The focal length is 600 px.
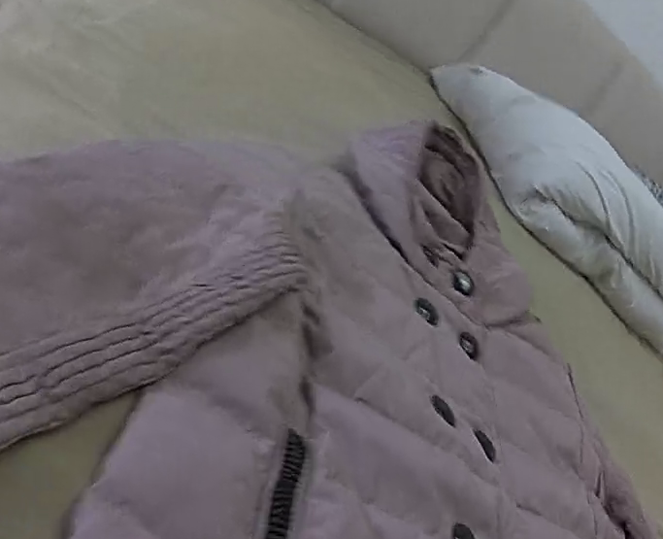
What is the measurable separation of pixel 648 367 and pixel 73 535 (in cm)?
126.4

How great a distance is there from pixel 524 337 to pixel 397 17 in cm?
141.7

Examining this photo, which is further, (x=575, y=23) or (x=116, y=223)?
(x=575, y=23)

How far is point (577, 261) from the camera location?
1.181 meters

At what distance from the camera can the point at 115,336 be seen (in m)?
0.254

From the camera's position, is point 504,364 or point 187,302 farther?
point 504,364

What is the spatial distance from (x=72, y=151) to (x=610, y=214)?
1.089 metres

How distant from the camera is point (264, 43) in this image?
94.3 cm

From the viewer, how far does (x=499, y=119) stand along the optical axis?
1.361m

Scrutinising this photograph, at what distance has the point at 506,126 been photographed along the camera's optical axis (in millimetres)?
1314

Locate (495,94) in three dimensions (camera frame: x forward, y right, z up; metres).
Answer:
(1.445, 0.434, 0.452)

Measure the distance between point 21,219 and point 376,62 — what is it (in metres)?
1.373

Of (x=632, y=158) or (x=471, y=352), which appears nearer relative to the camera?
(x=471, y=352)

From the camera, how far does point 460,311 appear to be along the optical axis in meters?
0.522

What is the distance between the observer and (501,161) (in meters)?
1.271

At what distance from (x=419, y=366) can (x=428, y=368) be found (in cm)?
1.2

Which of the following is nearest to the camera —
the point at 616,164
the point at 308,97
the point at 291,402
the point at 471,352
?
the point at 291,402

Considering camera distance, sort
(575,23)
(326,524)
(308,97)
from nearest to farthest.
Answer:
1. (326,524)
2. (308,97)
3. (575,23)

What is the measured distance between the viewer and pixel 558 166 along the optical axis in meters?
1.140

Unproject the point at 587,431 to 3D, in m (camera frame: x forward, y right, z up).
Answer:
(0.525, 0.256, -0.140)

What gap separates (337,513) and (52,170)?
0.233 metres

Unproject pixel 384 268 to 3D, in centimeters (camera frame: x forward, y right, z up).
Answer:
(46.6, 4.2, 0.1)

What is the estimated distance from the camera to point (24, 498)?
0.579ft
